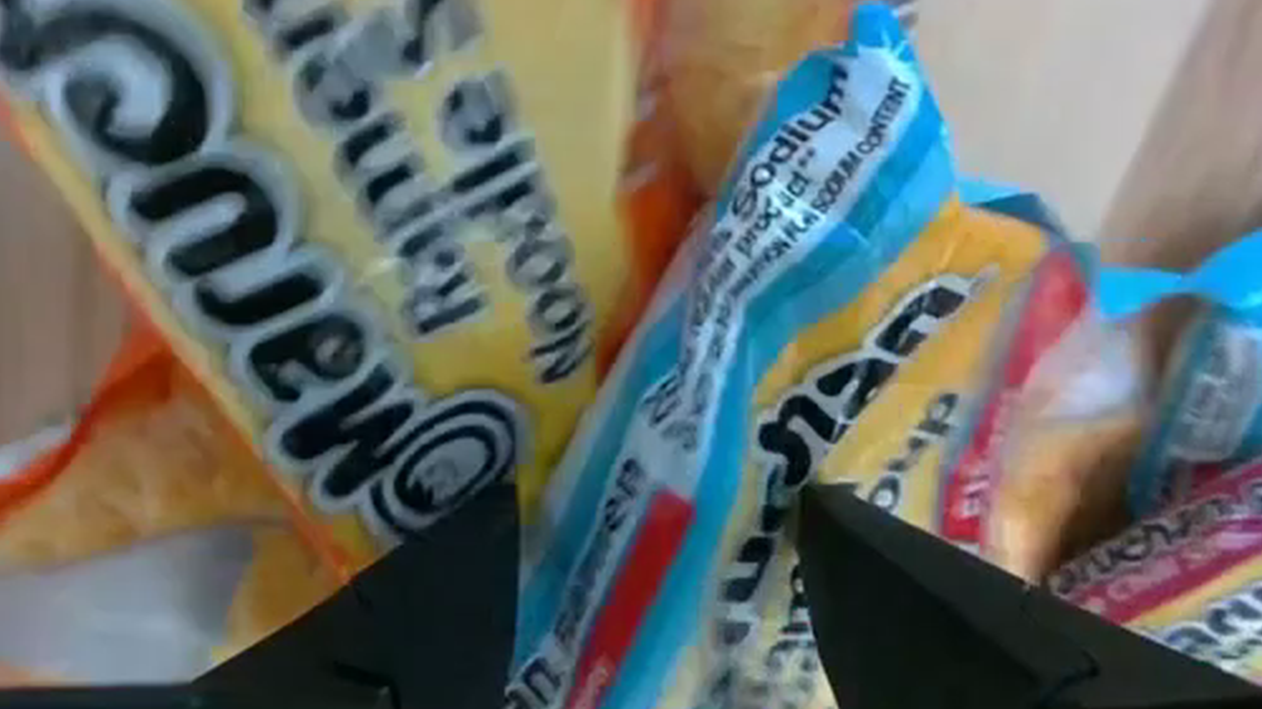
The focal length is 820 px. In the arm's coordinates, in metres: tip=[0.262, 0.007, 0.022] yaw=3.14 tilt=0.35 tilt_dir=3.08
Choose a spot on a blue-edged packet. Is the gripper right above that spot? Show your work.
Blue-edged packet: pixel (753, 427)
Where the gripper would land: (658, 523)
Gap right in the picture ≈ 0.007 m
Gap up in the picture ≈ 0.017 m
Picture right, in the arm's axes = (cos(yaw), sin(yaw)) = (cos(3.14), sin(3.14)) = (-1.000, 0.002)
Picture up, in the arm's axes = (-sin(yaw), cos(yaw)) = (-0.002, -1.000)
Move = gap right · picture right + gap up · picture up = 0.007 · (-1.000, 0.002) + 0.017 · (-0.002, -1.000) = (-0.007, -0.017) m
Target = tip + move = (0.262, 0.007) + (-0.007, -0.017) = (0.255, -0.010) m
Length of the move = √((-0.007)² + (-0.017)²) = 0.018 m
Lined up (within 0.02 m)? 0.018 < 0.02, so yes
